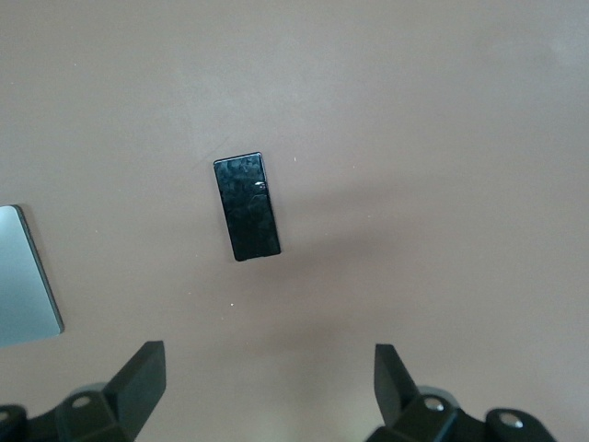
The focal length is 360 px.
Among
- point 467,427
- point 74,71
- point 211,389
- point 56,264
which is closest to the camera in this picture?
point 467,427

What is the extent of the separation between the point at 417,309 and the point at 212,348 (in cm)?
34.7

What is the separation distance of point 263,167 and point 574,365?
652 millimetres

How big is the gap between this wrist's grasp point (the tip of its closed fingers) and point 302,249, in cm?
39.8

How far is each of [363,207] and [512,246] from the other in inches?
10.24

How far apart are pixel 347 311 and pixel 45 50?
0.58 m

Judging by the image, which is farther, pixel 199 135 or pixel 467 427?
pixel 199 135

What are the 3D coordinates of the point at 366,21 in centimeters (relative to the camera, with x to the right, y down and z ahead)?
(9.9, -28.4, 50.0)

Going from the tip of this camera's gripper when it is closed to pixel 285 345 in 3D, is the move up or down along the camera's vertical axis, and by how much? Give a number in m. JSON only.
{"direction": "down", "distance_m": 0.146}

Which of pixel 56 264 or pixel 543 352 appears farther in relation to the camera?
pixel 543 352

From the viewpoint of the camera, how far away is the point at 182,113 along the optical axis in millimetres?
510

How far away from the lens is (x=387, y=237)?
0.56 meters

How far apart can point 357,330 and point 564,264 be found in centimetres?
36.5

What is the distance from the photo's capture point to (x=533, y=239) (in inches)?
22.86

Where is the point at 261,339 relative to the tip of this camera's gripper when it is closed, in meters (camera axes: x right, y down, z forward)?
(-0.047, 0.133, 0.423)

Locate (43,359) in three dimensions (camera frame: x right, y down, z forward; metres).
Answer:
(-0.410, 0.222, 0.571)

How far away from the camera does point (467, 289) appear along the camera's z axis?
0.59 metres

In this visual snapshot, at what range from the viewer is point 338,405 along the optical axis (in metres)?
0.62

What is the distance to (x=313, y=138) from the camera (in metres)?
0.53

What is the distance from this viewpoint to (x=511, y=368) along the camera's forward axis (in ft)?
2.06

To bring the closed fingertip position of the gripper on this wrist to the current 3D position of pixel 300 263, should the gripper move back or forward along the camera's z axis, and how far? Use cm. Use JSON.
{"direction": "forward", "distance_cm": 40.2}

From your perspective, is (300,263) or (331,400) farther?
(331,400)

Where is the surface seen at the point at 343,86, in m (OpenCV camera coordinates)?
(0.068, -0.198, 0.516)

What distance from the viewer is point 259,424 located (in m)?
0.62

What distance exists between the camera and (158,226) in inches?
21.25

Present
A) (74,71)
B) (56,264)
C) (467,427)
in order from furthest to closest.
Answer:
(56,264) → (74,71) → (467,427)

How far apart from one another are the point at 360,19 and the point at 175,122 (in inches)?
11.82
